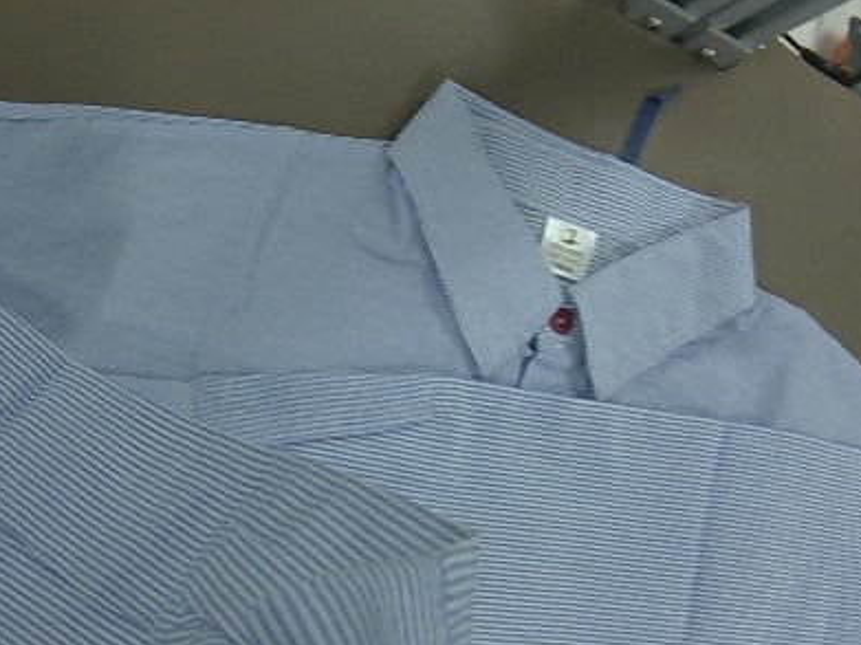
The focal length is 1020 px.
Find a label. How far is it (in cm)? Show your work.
Location: (564, 241)
Opposite edges: (556, 277), (574, 225)
Span in pixels = √((574 − 556)² + (277 − 225)²) = 55 px
True span ≈ 2.5 cm
Distance from the camera = focal length × true span ÷ span in pixels = 1020 × 2.5 ÷ 55 = 46.4 cm
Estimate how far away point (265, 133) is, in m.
0.420
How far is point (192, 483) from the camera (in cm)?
36.3
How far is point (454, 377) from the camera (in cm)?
44.3
